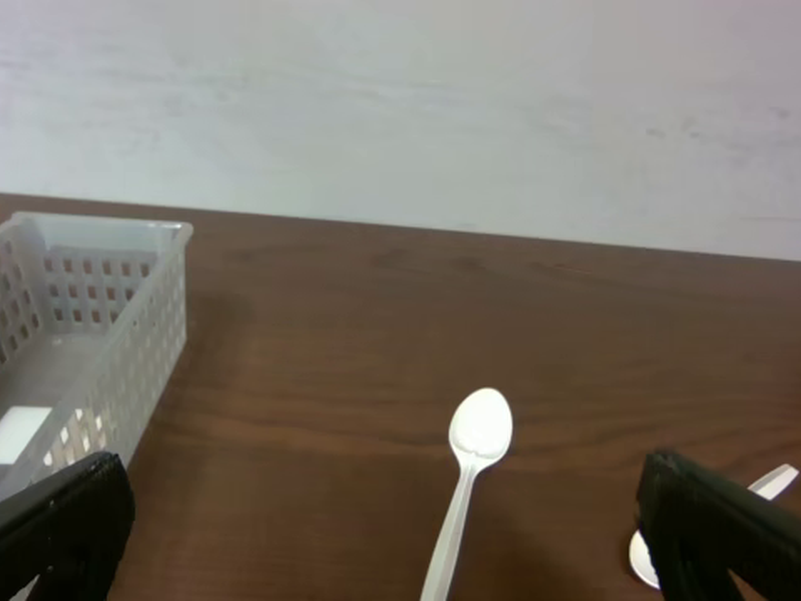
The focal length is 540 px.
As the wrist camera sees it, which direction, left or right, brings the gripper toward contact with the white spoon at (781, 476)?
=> Right.
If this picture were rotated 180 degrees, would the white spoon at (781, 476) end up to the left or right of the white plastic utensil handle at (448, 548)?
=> Left.
